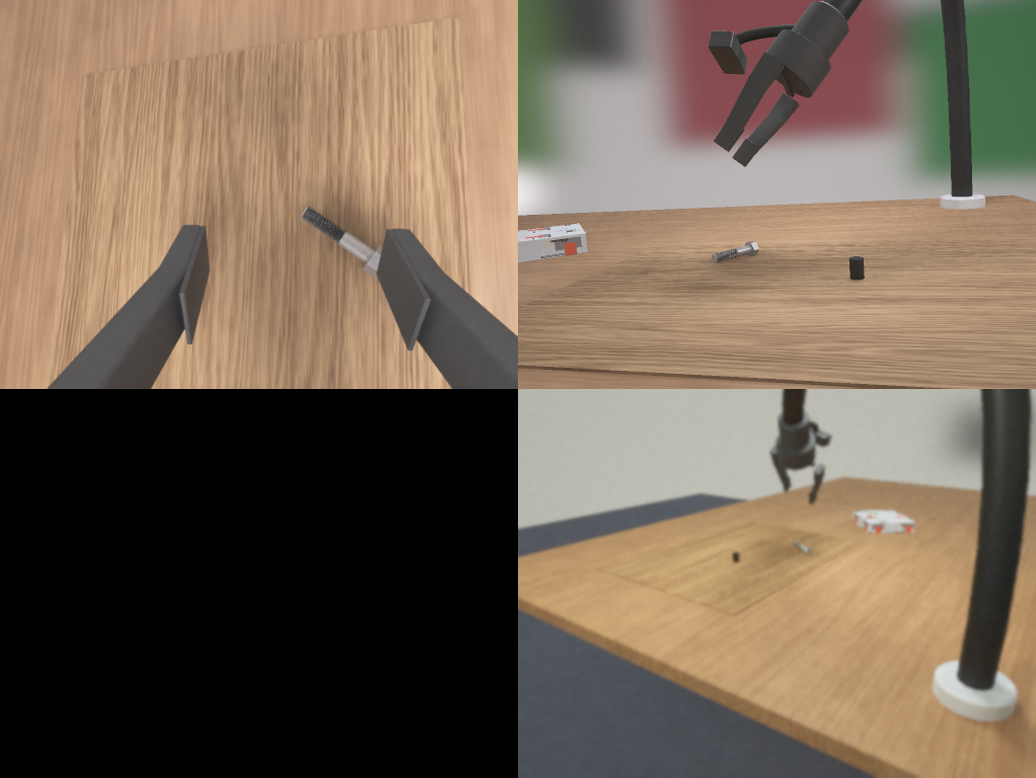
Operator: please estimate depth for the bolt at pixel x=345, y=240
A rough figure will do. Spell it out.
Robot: twenty-three centimetres
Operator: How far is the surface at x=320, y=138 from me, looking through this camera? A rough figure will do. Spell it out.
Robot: twenty-six centimetres
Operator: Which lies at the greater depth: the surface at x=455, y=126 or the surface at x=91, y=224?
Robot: the surface at x=91, y=224
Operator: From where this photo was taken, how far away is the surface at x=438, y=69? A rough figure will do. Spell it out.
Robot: twenty-four centimetres
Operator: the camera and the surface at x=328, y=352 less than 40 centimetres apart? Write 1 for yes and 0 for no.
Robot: 1
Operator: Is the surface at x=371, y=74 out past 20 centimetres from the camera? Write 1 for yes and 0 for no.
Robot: 1
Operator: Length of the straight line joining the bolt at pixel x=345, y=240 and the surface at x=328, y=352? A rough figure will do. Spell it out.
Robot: nine centimetres
